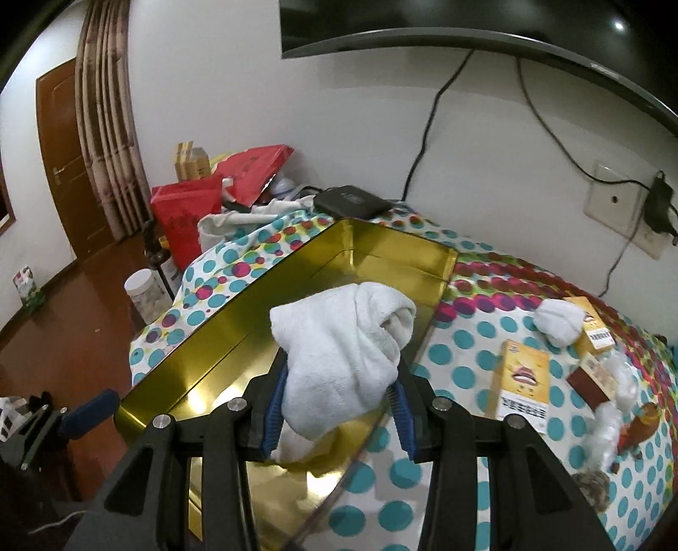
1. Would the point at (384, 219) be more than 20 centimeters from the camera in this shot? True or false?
True.
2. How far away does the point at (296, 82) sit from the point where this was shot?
I'd estimate 43.5 centimeters.
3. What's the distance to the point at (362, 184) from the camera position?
Maybe 49.4 centimeters.
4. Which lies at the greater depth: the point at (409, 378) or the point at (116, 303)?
Farther: the point at (116, 303)
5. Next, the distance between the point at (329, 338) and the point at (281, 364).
The distance is about 2.3 centimeters.
